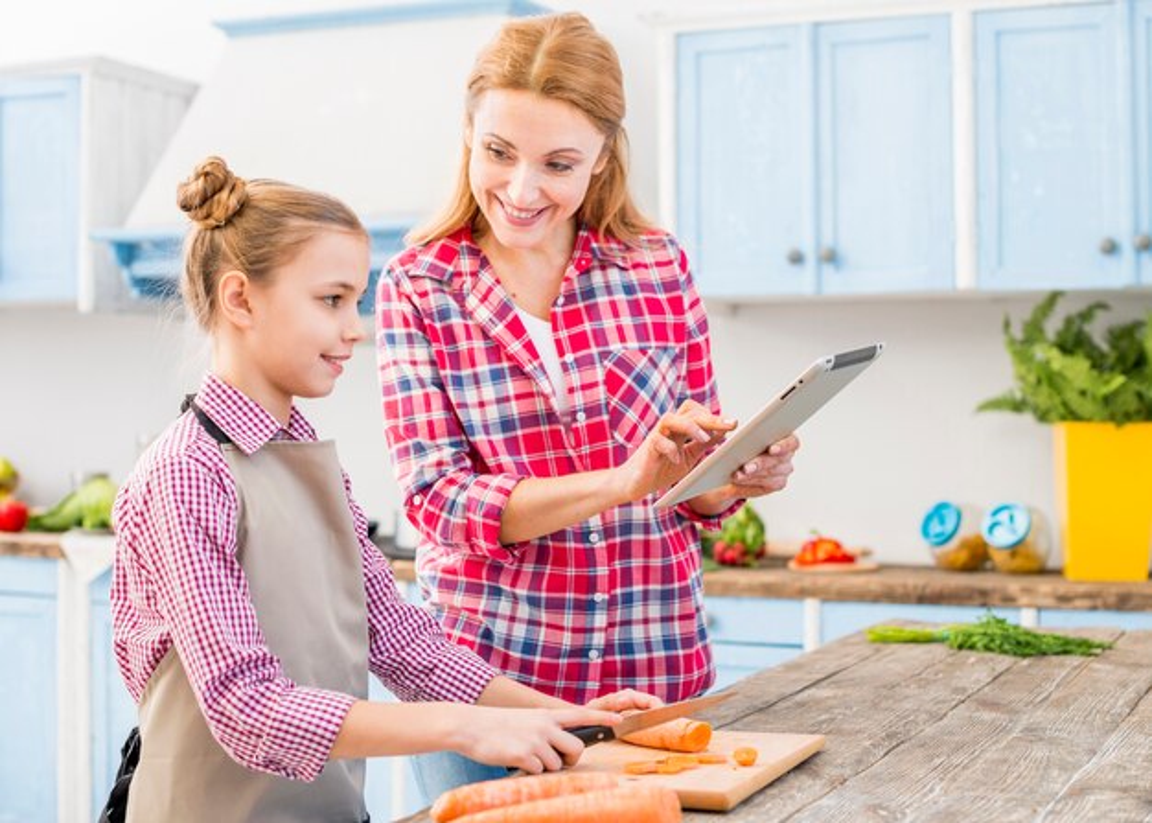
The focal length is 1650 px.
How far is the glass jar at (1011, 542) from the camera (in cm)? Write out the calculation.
Endpoints: (1015, 503), (1015, 573)
Real span ≈ 16.5 cm
Span in pixels = 573 − 503 = 70 px
Depth = focal length × real span / span in pixels = 1650 × 16.5 / 70 = 388.9 cm
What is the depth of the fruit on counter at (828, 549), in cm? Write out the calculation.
Endpoints: (792, 560), (856, 556)
Real span ≈ 15.5 cm
Span in pixels = √((856 − 792)² + (560 − 556)²) = 64 px
Depth = focal length × real span / span in pixels = 1650 × 15.5 / 64 = 399.6 cm
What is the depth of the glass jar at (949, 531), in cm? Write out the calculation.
Endpoints: (951, 501), (951, 571)
Real span ≈ 16.8 cm
Span in pixels = 571 − 501 = 70 px
Depth = focal length × real span / span in pixels = 1650 × 16.8 / 70 = 396.0 cm
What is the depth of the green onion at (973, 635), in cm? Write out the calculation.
Endpoints: (875, 626), (1109, 649)
Real span ≈ 33.4 cm
Span in pixels = √((1109 − 875)² + (649 − 626)²) = 235 px
Depth = focal length × real span / span in pixels = 1650 × 33.4 / 235 = 234.5 cm
